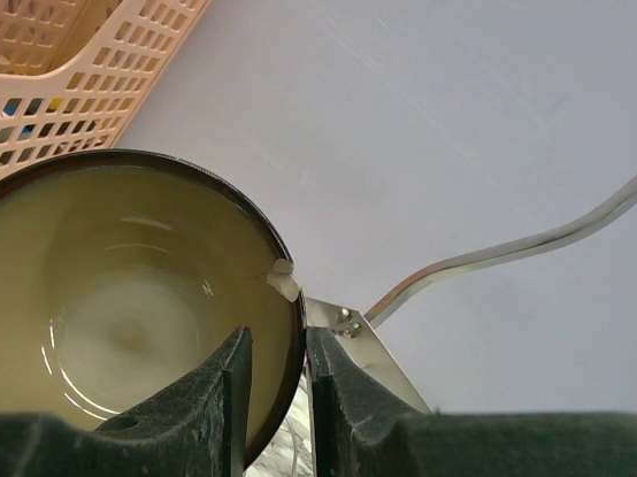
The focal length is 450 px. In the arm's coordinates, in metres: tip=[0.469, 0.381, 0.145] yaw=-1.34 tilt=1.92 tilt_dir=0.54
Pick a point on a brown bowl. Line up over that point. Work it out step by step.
Brown bowl: at (127, 312)
Going straight down, the gripper lands at: (279, 333)
Gap right in the picture: about -0.042 m
Gap up in the picture: about 0.021 m
Picture right, in the arm's axes = (cos(yaw), sin(yaw)) = (cos(-1.34), sin(-1.34)) = (0.229, -0.973)
Picture up, in the arm's axes = (-sin(yaw), cos(yaw)) = (0.973, 0.229)
Move = gap right * picture right + gap up * picture up = -0.042 * (0.229, -0.973) + 0.021 * (0.973, 0.229) = (0.011, 0.046) m
Target = tip + move = (0.469, 0.381) + (0.011, 0.046) = (0.480, 0.427) m
Distance to move = sqrt(0.011^2 + 0.046^2) = 0.047 m
Lined up to begin with (within 0.02 m)? 0.047 >= 0.02, so no
